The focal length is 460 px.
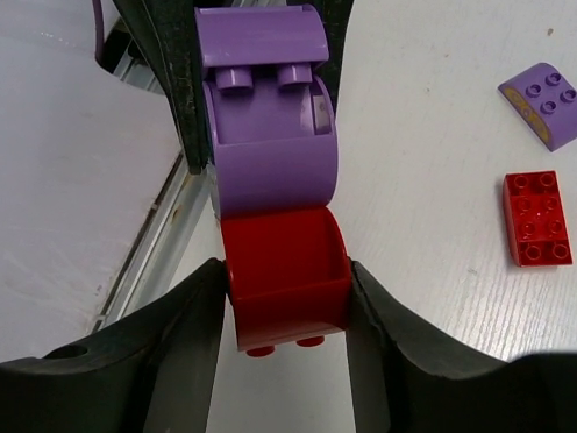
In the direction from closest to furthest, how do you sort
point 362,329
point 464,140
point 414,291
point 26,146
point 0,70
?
point 362,329, point 414,291, point 464,140, point 26,146, point 0,70

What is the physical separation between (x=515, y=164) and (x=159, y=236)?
0.895ft

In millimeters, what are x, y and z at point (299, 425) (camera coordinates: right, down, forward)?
(7, 138, 297)

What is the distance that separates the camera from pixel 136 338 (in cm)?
8.4

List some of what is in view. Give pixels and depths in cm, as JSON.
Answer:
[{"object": "loose purple brick", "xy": [546, 106], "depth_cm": 30.8}, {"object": "flat red brick", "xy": [538, 218], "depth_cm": 28.8}]

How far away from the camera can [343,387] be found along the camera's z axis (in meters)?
0.299

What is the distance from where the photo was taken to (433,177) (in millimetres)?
329

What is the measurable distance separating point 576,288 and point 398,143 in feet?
0.511

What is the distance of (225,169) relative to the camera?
11.8 centimetres

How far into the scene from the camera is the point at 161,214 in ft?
1.207

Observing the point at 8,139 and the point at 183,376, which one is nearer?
the point at 183,376

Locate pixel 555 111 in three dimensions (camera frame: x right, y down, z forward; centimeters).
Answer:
(18.3, -7.2, 30.3)

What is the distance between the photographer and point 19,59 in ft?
1.472

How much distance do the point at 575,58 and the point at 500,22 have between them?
6.3cm

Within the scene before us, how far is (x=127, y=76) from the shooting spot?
0.415m

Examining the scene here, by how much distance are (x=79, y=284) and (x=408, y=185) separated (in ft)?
0.866

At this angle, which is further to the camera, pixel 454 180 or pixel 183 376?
pixel 454 180

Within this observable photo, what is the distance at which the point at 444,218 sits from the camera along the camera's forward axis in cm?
31.9
